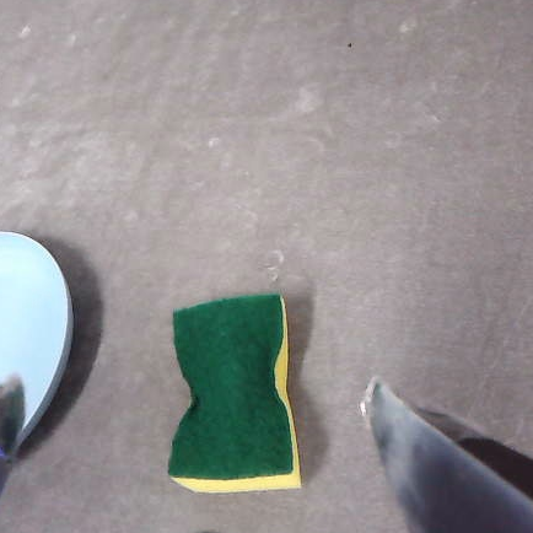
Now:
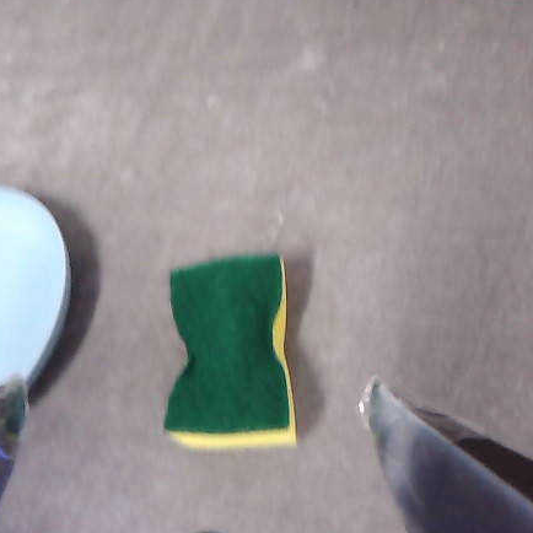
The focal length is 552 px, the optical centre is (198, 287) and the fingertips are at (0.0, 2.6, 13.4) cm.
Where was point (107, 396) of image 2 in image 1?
[111, 440]
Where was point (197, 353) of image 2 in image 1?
[200, 394]
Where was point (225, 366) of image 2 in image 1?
[228, 407]
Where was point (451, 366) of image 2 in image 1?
[452, 406]
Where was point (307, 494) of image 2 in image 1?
out of view
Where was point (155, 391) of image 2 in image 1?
[159, 434]
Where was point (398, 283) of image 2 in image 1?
[397, 321]
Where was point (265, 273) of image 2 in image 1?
[266, 312]
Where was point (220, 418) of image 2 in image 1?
[224, 461]
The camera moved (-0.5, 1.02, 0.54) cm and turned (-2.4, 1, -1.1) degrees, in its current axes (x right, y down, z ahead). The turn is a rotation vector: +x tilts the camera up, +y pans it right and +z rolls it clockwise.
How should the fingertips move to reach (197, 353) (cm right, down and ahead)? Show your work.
Same point in image 1: (200, 394)
Lens distortion: small
With the camera's turn undone = (200, 394) rotated by (2.4, -1, 1.1) degrees = (189, 370)
Parallax in y = 370 − 353 = 17 px
Pixels from centre = 370 − 287 = 83 px
Depth = (focal length × move down − pixels from centre × move ahead) ÷ parallax = (552 × 1.02 − 83 × 0.54) ÷ 17 = (563.04 − 44.82) ÷ 17 = 518.22 ÷ 17 = 30.5 cm
Right of the camera = (x − centre x) × depth ÷ focal length = (197 − 198) × 30.5 ÷ 552 = -0.1 cm
Down from the camera = (y − centre y) × depth ÷ focal length = (353 − 287) × 30.5 ÷ 552 = 3.6 cm
Offset = (right, down, depth) − fingertips = (-0.1, 3.6, 30.5) − (0.0, 2.6, 13.4) = (-0.1, 1.0, 17.1) cm
If I closed now, would that point be between the fingertips? no
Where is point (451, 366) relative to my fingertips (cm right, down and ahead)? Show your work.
Same point in image 1: (452, 406)
Lens distortion: small, but the shift is too small to rely on once the turn is undone
Depth by eye ≈ 27.8 cm
Right of the camera = (x − centre x) × depth ÷ focal length = (451 − 198) × 27.8 ÷ 552 = 12.7 cm
Down from the camera = (y − centre y) × depth ÷ focal length = (366 − 287) × 27.8 ÷ 552 = 4.0 cm
Offset = (right, down, depth) − fingertips = (12.7, 4.0, 27.8) − (0.0, 2.6, 13.4) = (12.7, 1.4, 14.4) cm
If I closed now, would that point be between the fingertips? no
